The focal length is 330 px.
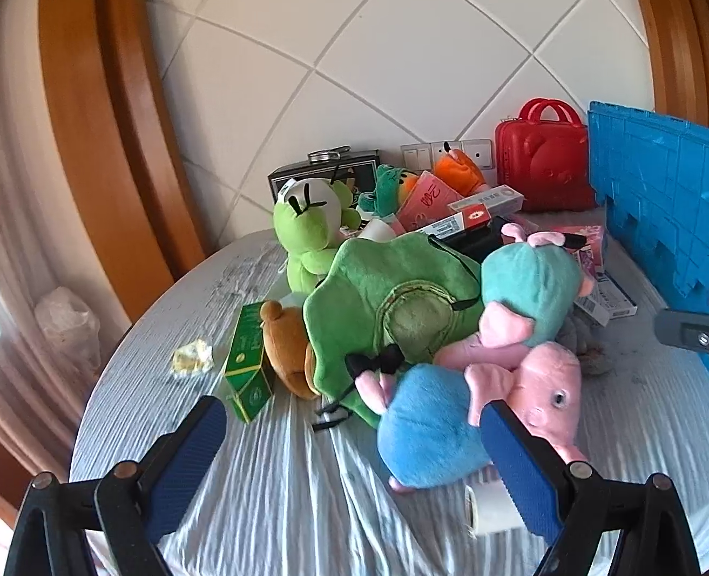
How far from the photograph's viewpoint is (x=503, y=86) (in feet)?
2.299

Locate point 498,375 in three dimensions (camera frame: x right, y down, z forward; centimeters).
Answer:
(12.1, 7.2, 25.3)

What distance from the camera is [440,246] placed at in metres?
0.357

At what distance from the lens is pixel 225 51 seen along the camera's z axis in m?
0.682

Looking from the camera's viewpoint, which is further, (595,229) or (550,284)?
(595,229)

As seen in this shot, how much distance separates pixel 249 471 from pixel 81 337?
3.794 feet

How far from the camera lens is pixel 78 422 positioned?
0.975 metres

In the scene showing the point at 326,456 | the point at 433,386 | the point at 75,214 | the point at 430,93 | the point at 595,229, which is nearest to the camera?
the point at 433,386

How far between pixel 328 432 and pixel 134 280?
89.2 centimetres

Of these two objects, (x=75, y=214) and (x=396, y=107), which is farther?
(x=75, y=214)

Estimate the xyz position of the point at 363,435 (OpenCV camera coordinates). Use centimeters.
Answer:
(1.0, 15.5, 32.6)

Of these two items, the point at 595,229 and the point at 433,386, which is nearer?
the point at 433,386

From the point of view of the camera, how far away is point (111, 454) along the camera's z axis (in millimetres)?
334

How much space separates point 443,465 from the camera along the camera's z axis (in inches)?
9.48

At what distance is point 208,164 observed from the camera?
33.82 inches

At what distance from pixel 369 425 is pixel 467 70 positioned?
0.847 m

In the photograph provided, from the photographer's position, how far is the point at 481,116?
75.4cm

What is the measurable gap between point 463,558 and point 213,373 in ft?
1.333

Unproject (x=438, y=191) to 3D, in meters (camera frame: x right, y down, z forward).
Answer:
(0.138, -0.159, 0.518)

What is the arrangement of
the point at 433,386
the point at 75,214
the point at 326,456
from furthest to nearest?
1. the point at 75,214
2. the point at 326,456
3. the point at 433,386

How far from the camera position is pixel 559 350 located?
0.247 m

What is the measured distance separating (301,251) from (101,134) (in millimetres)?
751

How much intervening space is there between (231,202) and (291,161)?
0.740 feet
